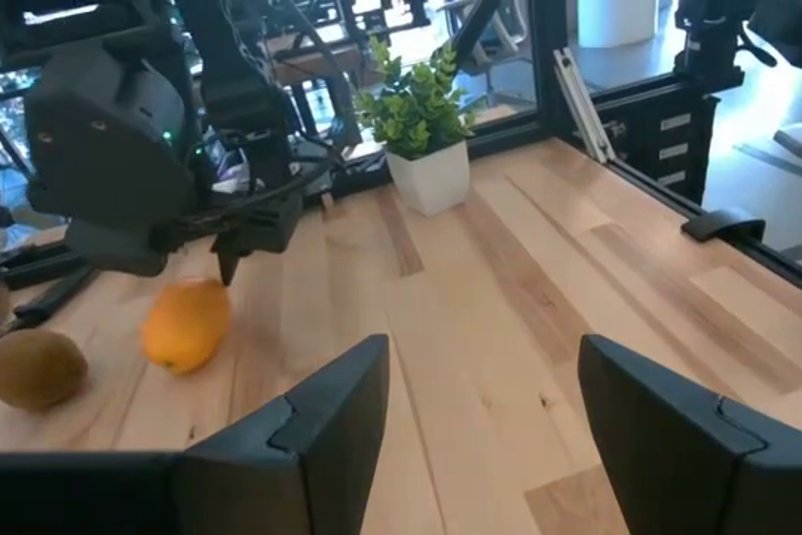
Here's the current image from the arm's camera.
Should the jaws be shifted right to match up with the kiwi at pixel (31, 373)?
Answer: no
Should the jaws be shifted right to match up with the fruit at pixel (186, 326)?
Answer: no
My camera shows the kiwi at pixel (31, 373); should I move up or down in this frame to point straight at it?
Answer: down
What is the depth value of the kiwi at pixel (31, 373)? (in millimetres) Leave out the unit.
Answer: 349
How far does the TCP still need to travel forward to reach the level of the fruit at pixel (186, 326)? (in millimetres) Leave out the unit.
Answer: 220
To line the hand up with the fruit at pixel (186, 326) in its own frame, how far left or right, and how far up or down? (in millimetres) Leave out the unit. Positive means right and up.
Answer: [-204, -102]
